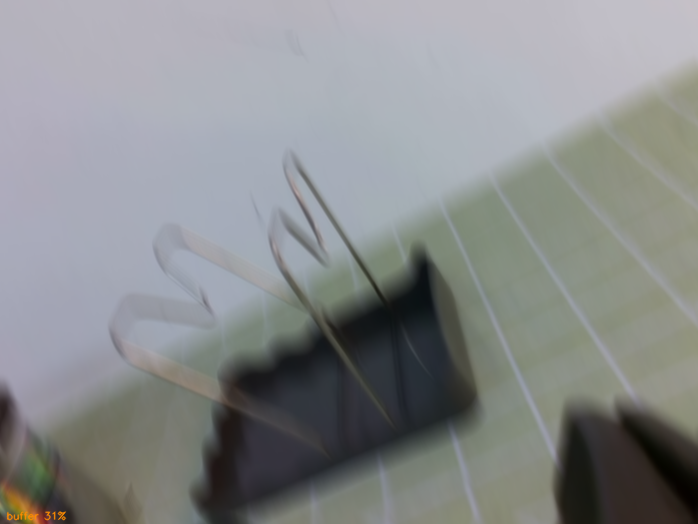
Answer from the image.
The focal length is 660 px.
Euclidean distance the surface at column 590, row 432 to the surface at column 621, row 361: 31.2 cm
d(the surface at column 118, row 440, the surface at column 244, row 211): 24.1 cm
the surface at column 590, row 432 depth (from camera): 10.3 cm
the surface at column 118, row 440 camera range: 61.3 cm
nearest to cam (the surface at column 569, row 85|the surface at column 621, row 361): the surface at column 621, row 361
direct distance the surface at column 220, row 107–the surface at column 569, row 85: 29.7 cm
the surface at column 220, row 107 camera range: 54.6 cm
